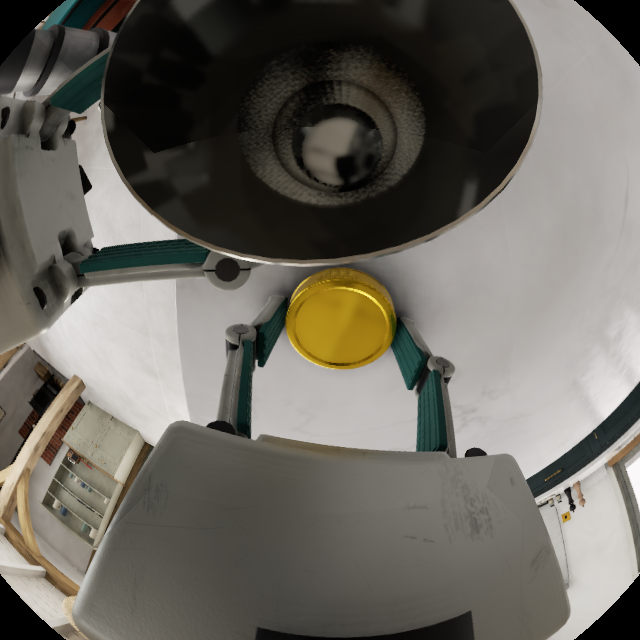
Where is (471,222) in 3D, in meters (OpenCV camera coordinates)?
(0.104, -0.067, 0.138)

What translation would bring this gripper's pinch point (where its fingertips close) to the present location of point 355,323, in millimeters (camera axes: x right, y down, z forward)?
(10, -5, -1)

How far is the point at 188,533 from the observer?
2.6 cm

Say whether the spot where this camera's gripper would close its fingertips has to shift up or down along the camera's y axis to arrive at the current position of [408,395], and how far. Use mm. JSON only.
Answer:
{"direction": "down", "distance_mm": 72}

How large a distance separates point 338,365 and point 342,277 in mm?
75

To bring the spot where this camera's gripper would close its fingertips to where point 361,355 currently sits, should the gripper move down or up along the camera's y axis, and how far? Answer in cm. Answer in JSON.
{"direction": "down", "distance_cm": 2.0}

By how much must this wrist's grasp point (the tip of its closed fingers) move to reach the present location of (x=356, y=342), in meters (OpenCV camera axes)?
(0.012, 0.009, 0.008)

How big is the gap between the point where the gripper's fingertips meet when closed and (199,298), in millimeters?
124

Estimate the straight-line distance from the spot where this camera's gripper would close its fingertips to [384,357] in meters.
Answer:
0.07

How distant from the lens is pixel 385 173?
0.12 metres

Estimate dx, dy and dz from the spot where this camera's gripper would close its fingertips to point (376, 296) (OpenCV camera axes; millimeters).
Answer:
(22, -23, -16)

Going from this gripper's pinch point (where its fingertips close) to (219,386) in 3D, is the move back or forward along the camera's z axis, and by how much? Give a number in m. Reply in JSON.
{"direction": "forward", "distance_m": 0.091}

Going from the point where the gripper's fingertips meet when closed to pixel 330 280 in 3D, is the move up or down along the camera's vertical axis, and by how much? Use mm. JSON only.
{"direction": "up", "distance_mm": 32}

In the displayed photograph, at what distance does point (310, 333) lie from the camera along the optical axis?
180mm

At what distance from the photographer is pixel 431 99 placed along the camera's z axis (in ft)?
0.18

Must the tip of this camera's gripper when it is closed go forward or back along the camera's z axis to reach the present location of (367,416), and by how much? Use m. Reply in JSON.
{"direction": "forward", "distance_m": 0.095}

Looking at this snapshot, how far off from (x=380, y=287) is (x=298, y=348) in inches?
3.02

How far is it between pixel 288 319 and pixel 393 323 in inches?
2.91

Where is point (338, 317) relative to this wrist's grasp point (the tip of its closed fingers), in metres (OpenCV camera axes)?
(-0.002, -0.009, -0.002)

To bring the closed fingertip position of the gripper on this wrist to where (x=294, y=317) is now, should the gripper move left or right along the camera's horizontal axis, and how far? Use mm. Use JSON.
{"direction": "left", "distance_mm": 33}
